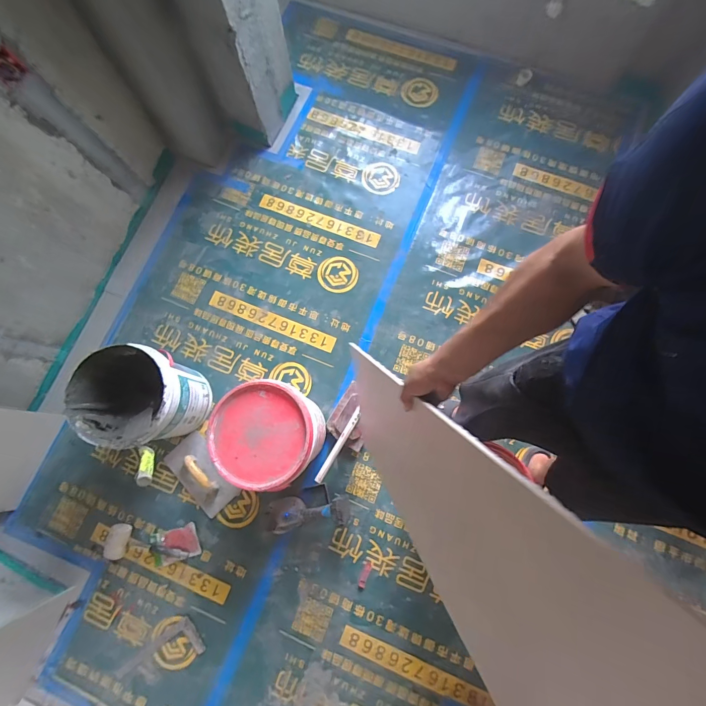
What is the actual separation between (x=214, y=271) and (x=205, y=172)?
44.3 cm

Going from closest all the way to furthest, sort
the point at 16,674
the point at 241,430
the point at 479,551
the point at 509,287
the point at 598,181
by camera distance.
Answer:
the point at 509,287, the point at 479,551, the point at 241,430, the point at 16,674, the point at 598,181

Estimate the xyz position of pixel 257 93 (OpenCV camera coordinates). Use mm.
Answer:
(-360, -972, 1319)

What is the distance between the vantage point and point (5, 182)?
1019 mm

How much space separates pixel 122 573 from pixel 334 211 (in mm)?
1624

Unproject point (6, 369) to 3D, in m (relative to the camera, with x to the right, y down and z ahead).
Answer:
(-1.205, 0.057, 1.222)

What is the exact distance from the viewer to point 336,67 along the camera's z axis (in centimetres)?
161.2

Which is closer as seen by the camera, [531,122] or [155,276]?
[155,276]

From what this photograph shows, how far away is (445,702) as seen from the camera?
1.16 metres

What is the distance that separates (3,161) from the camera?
38.97 inches

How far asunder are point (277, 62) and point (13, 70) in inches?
33.38

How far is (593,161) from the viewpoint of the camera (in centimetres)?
156.6

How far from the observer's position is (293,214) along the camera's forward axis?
58.84 inches

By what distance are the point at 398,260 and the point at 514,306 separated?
1092mm

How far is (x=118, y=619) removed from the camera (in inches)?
49.29

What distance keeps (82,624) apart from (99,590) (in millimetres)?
108

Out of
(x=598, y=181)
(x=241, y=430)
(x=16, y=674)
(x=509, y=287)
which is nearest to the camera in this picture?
(x=509, y=287)

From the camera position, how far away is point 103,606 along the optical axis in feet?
4.17

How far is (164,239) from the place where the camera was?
1.49 metres

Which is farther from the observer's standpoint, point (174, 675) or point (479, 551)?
point (174, 675)

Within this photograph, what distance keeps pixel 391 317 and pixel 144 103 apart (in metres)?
1.18

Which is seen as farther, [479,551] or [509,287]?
[479,551]

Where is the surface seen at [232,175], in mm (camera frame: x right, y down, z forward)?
(-521, -768, 1526)
